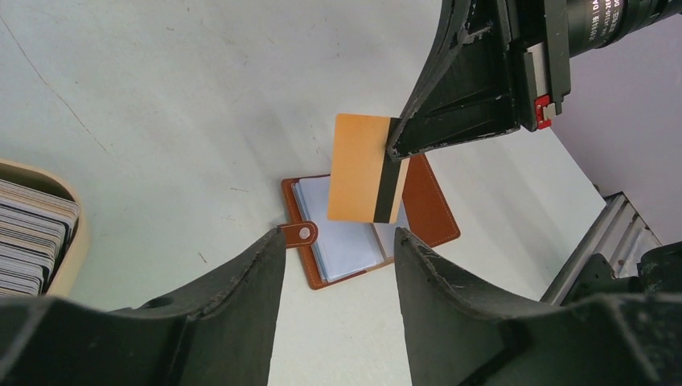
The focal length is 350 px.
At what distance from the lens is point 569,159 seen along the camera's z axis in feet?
2.01

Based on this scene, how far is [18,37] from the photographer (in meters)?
0.27

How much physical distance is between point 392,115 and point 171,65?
0.25 m

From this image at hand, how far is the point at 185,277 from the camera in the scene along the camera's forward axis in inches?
10.13

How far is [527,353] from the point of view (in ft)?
0.15

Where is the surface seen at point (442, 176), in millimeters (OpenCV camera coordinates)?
(127, -23, 438)

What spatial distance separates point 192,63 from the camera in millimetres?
338

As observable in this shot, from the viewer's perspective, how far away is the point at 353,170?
23.9cm

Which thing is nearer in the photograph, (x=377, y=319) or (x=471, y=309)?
(x=471, y=309)

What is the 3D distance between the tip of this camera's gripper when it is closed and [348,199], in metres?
0.10

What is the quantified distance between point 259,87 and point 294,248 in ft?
0.58

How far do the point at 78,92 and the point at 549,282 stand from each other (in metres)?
0.55

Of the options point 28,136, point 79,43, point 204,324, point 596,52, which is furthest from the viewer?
point 596,52

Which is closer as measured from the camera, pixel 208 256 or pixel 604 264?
pixel 208 256

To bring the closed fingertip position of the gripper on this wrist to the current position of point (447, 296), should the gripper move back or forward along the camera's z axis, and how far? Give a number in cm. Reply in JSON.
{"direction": "back", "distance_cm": 7.4}

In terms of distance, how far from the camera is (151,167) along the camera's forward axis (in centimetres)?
27.9

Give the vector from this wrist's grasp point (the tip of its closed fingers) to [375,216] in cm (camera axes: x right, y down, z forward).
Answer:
(2.6, -0.1, 10.4)

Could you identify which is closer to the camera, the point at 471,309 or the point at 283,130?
the point at 471,309

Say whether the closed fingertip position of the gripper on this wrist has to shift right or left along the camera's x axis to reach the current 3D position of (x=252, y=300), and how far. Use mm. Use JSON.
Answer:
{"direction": "left", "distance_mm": 22}

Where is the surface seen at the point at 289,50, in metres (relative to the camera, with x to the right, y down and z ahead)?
(-0.063, -0.170, 0.406)

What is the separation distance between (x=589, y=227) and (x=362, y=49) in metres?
0.45

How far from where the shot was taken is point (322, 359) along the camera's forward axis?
27.8 cm

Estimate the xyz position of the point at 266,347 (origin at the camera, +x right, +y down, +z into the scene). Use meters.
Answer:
(-0.024, 0.047, 0.106)

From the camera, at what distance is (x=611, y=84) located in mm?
598

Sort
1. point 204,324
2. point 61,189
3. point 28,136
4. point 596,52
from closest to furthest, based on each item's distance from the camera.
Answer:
point 204,324 → point 61,189 → point 28,136 → point 596,52

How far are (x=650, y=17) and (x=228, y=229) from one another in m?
0.30

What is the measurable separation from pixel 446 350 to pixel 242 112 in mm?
316
